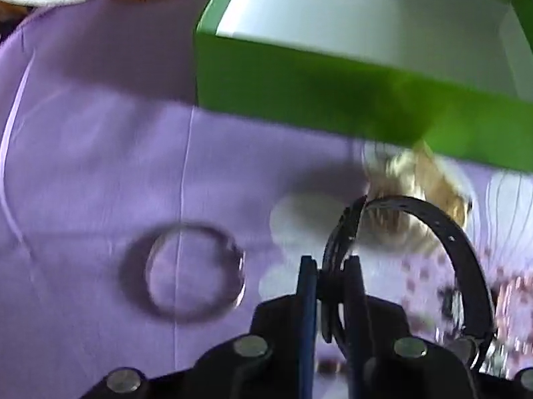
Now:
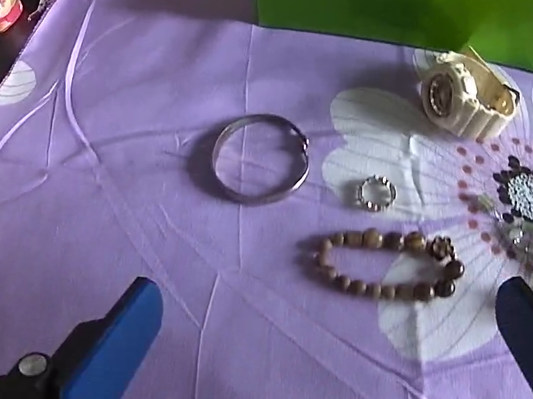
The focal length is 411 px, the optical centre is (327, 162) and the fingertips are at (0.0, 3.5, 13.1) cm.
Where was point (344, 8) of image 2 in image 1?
[291, 97]
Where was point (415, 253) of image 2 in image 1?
[352, 377]
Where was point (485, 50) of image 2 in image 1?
[440, 144]
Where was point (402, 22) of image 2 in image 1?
[354, 109]
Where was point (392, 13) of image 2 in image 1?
[343, 101]
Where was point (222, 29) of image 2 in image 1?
[161, 111]
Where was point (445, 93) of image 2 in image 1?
[392, 212]
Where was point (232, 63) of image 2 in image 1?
[170, 155]
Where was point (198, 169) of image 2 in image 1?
[130, 282]
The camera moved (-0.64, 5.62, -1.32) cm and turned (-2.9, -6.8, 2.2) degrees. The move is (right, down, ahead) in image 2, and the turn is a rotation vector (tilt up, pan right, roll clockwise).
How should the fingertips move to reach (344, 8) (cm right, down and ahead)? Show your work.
Same point in image 1: (291, 97)
Lens distortion: too large to triangulate
Estimated depth ≈ 28.1 cm
Right of the camera ≈ 1.3 cm
Down from the camera ≈ -11.1 cm
Offset = (right, down, depth) - fingertips = (1.3, -11.1, 28.1) - (0.0, 3.5, 13.1) = (1.3, -14.6, 15.0) cm
Between the fingers? no
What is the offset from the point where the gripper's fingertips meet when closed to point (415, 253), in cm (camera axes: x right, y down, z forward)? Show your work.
Same point in image 1: (352, 377)
Lens distortion: too large to triangulate
Estimated depth ≈ 21.9 cm
Right of the camera ≈ 4.8 cm
Down from the camera ≈ 5.0 cm
Offset = (right, down, depth) - fingertips = (4.8, 5.0, 21.9) - (0.0, 3.5, 13.1) = (4.8, 1.5, 8.8) cm
Between the fingers? no
